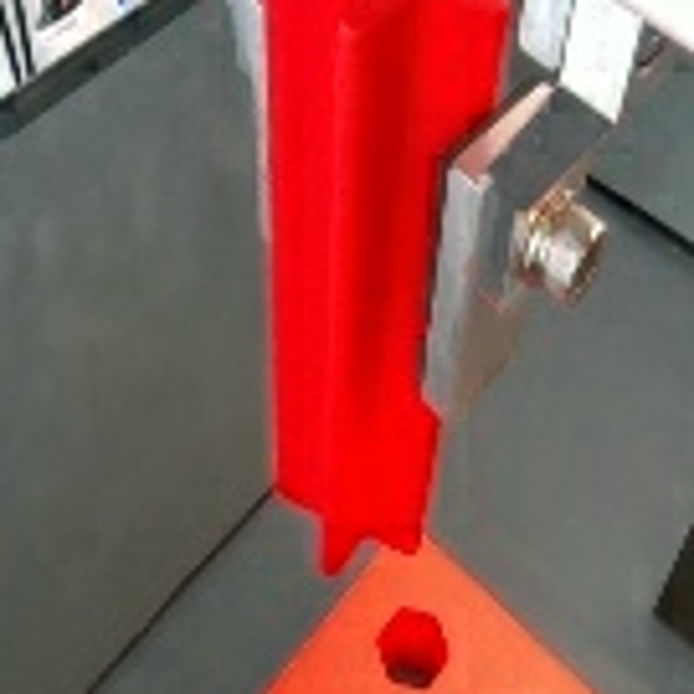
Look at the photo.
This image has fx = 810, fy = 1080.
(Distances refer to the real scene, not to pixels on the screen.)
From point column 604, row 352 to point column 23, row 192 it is 38.1 cm.
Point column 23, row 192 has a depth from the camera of 42.8 cm.
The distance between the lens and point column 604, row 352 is 56.4 cm.
